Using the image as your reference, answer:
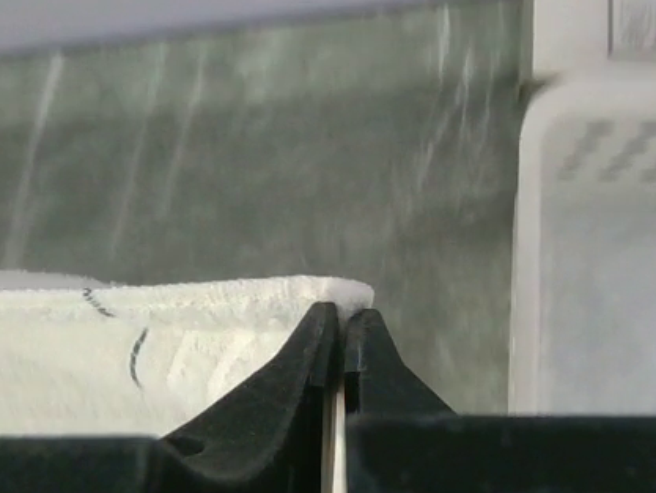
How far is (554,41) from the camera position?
22.7 centimetres

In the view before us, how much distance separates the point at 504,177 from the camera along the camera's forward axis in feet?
0.85

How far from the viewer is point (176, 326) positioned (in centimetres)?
17.5

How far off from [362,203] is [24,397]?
5.24 inches

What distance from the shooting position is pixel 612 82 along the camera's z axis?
0.574 feet

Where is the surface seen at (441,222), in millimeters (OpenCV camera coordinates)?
(44, -9, 260)

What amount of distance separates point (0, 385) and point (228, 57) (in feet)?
0.49

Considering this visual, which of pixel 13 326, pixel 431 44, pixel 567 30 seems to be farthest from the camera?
pixel 431 44

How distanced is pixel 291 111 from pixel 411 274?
0.265 ft

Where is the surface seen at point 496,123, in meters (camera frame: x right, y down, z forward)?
(0.066, -0.048, 0.261)

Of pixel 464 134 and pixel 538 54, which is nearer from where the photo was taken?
pixel 538 54

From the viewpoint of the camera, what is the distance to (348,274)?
26.4 cm

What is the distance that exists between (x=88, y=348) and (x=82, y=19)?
0.15 meters

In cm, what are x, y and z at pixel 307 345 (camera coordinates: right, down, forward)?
(-0.3, 1.6, 11.4)

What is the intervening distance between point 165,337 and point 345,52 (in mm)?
146

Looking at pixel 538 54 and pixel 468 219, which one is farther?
pixel 468 219

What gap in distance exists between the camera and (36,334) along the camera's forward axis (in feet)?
0.64

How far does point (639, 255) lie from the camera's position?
0.24 metres

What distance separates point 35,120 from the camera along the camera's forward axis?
0.29 m

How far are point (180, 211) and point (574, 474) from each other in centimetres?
25.5

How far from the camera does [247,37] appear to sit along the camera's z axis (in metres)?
0.28

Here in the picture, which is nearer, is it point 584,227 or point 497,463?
point 497,463

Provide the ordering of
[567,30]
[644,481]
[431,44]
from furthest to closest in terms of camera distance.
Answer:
[431,44] → [567,30] → [644,481]
